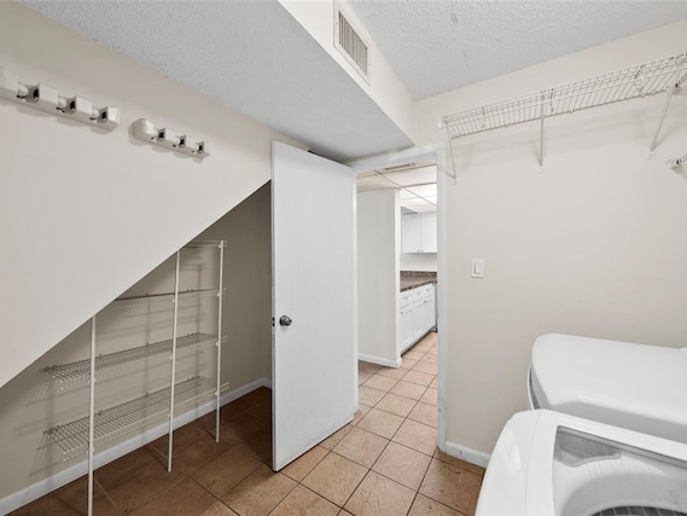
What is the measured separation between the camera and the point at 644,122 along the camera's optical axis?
128 centimetres

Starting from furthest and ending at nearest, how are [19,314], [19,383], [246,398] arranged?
[246,398] → [19,383] → [19,314]

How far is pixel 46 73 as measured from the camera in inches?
36.8

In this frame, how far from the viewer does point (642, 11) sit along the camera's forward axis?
1.18m

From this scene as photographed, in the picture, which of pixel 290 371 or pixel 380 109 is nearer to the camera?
pixel 380 109

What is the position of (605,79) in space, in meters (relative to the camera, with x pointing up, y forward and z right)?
(0.87, 1.30, 1.28)

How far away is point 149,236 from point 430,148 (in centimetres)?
169

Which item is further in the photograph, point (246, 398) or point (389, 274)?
point (389, 274)

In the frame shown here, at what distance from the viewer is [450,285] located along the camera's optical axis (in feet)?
5.89

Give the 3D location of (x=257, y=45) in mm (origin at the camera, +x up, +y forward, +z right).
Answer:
(779, 1025, -310)

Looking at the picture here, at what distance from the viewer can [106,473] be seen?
1716 millimetres

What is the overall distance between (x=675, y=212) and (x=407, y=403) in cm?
219

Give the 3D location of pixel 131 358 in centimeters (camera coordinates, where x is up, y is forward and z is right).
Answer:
(-63, 178, -132)

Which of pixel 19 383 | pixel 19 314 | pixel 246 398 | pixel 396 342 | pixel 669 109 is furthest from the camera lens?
pixel 396 342

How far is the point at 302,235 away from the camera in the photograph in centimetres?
183

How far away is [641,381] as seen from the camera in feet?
2.71

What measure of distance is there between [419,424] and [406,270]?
3.55 meters

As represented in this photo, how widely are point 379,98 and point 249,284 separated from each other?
1973mm

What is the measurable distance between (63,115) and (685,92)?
2.51 metres

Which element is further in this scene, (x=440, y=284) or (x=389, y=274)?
(x=389, y=274)

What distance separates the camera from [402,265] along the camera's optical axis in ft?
18.1

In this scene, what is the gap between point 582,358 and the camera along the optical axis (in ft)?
3.27

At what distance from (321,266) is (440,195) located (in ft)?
3.10
